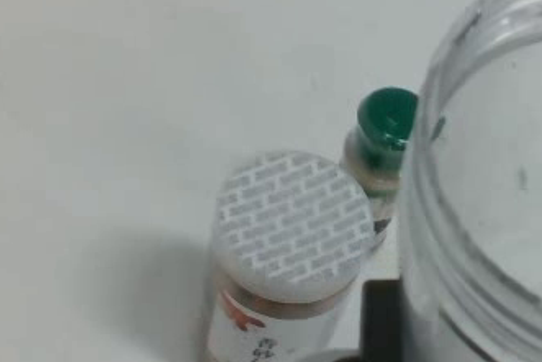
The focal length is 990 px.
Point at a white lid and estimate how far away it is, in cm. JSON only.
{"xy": [293, 217], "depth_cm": 39.4}
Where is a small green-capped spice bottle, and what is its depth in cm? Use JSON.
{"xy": [374, 149], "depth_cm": 45.4}
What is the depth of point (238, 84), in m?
0.58
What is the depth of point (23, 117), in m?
0.53
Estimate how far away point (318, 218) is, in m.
0.40
